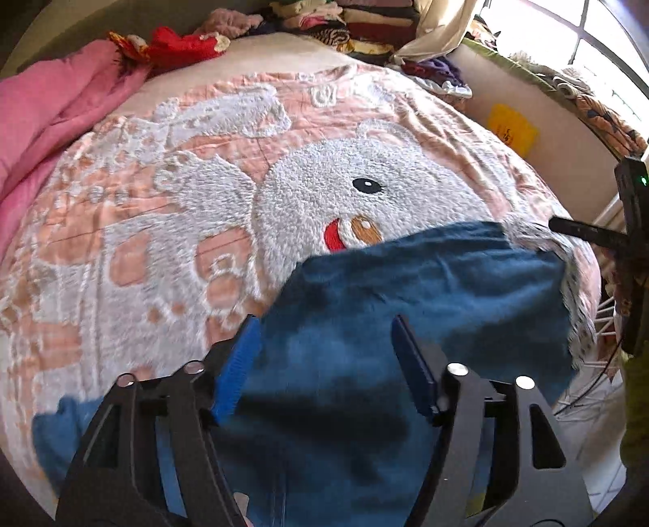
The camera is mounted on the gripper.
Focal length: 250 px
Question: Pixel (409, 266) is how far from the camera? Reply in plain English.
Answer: 17 centimeters or so.

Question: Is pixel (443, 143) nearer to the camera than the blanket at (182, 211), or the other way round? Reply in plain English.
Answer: The blanket at (182, 211) sits closer.

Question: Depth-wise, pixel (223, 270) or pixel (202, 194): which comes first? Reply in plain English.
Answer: Pixel (223, 270).

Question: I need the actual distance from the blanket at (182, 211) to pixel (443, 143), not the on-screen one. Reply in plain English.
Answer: It's about 35 centimeters.

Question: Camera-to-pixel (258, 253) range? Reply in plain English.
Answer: That's 19 centimeters.

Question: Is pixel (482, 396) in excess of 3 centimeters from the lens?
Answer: Yes

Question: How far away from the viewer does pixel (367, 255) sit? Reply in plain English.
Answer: Around 17 centimeters.

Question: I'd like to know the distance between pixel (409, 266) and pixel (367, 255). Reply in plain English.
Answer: Roughly 3 centimeters in a straight line.

